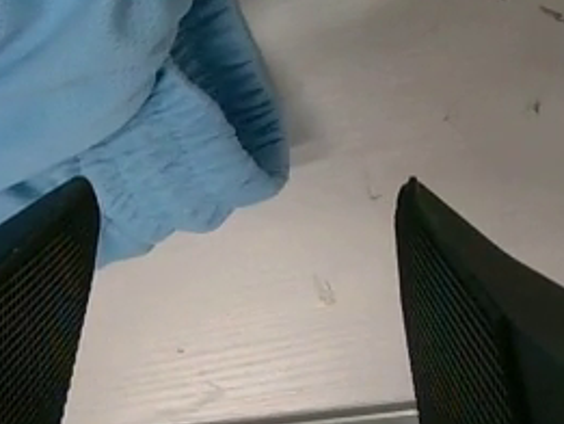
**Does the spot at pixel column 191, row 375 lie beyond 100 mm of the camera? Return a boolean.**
true

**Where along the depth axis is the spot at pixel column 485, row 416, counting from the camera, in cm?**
The depth is 8.7 cm.

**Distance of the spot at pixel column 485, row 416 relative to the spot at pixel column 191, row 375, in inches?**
Around 9.6 in, point to point.

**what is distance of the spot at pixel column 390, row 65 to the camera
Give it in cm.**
Its depth is about 21.3 cm.

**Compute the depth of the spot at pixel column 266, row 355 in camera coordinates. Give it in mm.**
The depth is 305 mm.

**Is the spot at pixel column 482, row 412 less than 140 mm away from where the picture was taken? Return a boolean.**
true

